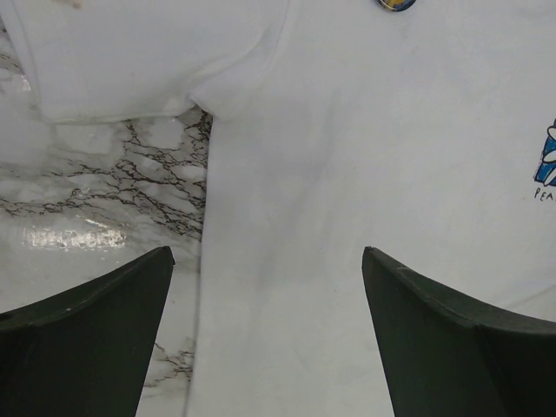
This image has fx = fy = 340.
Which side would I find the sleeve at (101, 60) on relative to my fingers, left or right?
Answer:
Easy: left.
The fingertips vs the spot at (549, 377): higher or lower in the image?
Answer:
The fingertips are higher in the image.
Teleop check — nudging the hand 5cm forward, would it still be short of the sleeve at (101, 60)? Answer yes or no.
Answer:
yes
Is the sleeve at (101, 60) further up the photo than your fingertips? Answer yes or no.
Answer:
Yes.
